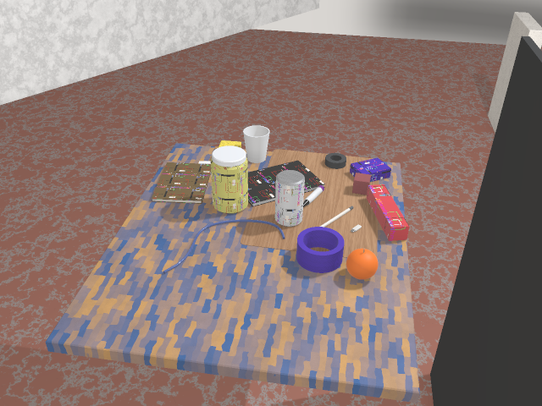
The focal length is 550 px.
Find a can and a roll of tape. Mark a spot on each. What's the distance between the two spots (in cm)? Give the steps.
Can: at (289, 198), depth: about 124.1 cm
Roll of tape: at (322, 241), depth: about 121.7 cm
Gap across the image: about 12.1 cm
Depth gap = 124.1 - 121.7 = 2.4 cm
Total distance = sqrt(gap across the image^2 + depth gap^2) = sqrt(12.1^2 + 2.4^2) = 12.3 cm
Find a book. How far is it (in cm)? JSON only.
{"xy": [182, 183], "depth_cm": 143.0}
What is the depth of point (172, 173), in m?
1.469
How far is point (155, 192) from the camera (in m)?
1.390
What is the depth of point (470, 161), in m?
3.387
